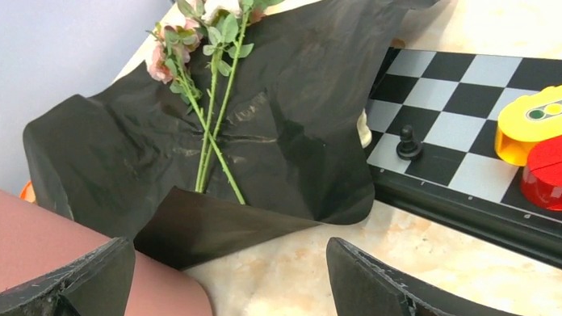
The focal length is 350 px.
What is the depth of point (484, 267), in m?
0.27
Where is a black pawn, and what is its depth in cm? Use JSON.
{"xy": [408, 149], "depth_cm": 29.5}
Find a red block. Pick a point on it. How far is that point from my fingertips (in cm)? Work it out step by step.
Where the fingertips would meet: pixel (227, 244), depth ≈ 14.9 cm
Red block: pixel (551, 170), depth ≈ 21.8 cm
Ahead = object depth - fingertip depth = 21.8 - 14.9 = 6.9 cm
Right of the fingertips ≈ 20.3 cm
Down from the fingertips ≈ -3.7 cm
Distance = √(ahead² + right² + down²) = √(6.9² + 20.3² + (-3.7)²) = 21.8 cm
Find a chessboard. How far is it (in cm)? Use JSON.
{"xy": [442, 92], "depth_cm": 31.9}
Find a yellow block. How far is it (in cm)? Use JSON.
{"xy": [539, 116], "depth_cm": 23.6}
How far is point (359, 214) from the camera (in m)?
0.30
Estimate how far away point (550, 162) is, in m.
0.22
